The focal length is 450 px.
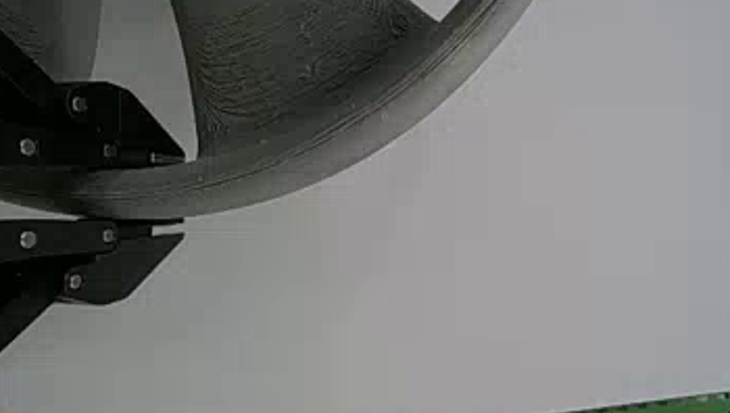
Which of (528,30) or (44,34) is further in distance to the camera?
(528,30)

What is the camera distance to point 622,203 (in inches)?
9.63

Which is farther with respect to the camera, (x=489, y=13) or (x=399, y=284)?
(x=399, y=284)

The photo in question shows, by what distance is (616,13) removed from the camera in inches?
9.33

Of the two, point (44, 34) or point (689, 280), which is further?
point (689, 280)

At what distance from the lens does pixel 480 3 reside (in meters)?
0.11

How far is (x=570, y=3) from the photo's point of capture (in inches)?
9.36

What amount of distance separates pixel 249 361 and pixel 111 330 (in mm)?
84

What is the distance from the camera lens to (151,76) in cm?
25.3

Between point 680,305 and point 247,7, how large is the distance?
0.27 meters

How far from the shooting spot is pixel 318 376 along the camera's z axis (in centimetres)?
26.1

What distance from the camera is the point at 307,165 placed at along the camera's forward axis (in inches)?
4.63

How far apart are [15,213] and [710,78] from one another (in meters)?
0.39

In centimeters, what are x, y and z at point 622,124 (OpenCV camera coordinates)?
(14.0, -4.5, 24.1)

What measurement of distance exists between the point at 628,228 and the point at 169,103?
265 millimetres

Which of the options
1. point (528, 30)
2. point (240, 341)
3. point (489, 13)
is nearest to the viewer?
point (489, 13)

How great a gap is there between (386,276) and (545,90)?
5.27 inches

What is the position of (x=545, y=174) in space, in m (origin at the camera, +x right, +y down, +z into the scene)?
(0.099, -0.018, 0.246)

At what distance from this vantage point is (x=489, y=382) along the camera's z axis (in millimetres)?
256

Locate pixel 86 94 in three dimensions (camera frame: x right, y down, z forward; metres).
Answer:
(-0.073, -0.029, 0.116)

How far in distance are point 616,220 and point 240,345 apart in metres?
0.22

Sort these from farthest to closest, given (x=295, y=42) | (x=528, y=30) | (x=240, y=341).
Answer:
1. (x=240, y=341)
2. (x=528, y=30)
3. (x=295, y=42)

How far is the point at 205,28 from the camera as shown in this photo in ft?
0.46
